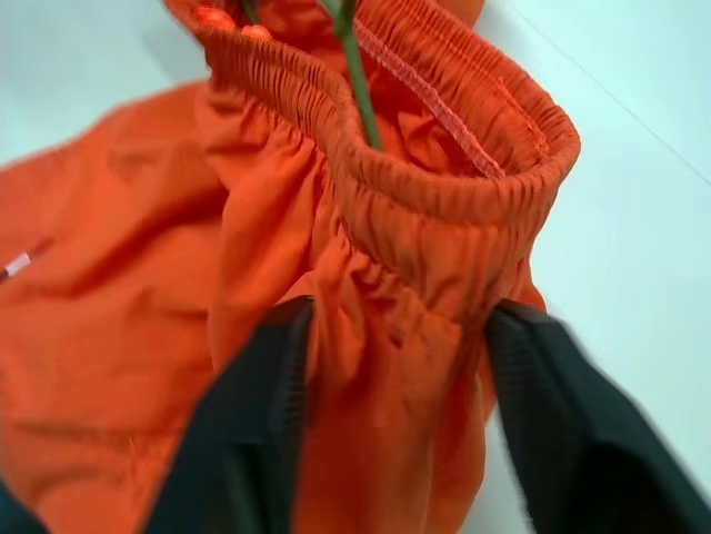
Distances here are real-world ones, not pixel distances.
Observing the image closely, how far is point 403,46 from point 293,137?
40 mm

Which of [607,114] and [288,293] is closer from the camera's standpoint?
[288,293]

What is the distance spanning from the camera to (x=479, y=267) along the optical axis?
0.080 m

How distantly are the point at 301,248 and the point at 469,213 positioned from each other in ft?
0.179

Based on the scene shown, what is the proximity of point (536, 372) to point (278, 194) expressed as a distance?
80 mm

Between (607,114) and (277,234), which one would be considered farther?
(607,114)

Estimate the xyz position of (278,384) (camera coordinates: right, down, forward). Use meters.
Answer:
(-0.011, 0.018, 0.068)

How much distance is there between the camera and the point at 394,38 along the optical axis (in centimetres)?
12.0

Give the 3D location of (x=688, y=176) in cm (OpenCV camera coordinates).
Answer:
(21.7, -5.8, 27.9)

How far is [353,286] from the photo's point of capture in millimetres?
94

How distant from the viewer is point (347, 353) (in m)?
0.095

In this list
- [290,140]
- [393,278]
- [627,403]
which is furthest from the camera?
[290,140]

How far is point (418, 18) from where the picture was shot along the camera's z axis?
115 mm

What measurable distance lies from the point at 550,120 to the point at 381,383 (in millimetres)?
69

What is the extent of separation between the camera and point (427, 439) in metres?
0.091

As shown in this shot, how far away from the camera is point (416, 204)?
3.14 inches

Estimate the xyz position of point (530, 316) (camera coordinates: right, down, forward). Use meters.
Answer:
(0.032, 0.009, 0.077)

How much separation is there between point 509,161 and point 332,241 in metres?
0.046

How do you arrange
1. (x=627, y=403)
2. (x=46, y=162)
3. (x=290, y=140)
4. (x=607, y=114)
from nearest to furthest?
1. (x=627, y=403)
2. (x=290, y=140)
3. (x=46, y=162)
4. (x=607, y=114)

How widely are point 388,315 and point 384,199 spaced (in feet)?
0.080

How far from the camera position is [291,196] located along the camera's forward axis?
0.124m

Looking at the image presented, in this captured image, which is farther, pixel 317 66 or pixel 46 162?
pixel 46 162

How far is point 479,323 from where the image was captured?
88mm
